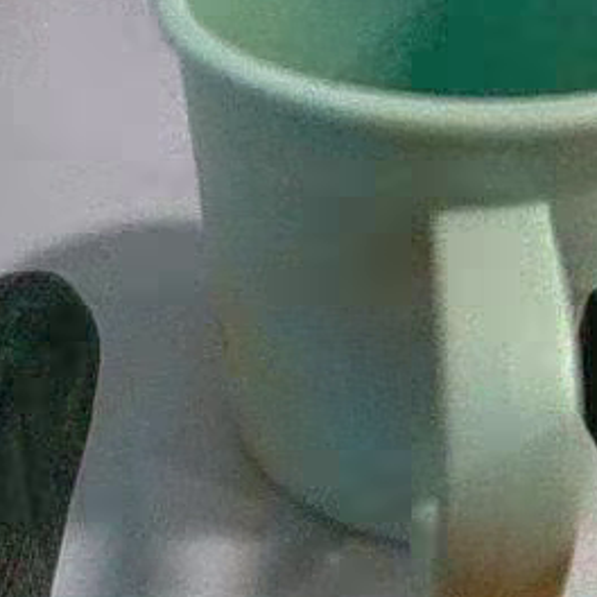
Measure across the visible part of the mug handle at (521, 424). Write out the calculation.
Actual size ≈ 1.2 cm
Edges: (440, 419), (582, 428)
Size in pixels = √((582 - 440)² + (428 - 419)²) = 142 px
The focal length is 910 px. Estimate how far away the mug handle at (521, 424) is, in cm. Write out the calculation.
Distance from the camera = focal length · actual size / size in pixels = 910 · 1.2 / 142 = 7.7 cm
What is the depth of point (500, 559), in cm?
8.1
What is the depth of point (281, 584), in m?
0.131
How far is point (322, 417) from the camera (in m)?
0.129
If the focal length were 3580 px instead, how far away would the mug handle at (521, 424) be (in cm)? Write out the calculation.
Distance from the camera = focal length · actual size / size in pixels = 3580 · 1.2 / 142 = 30.3 cm
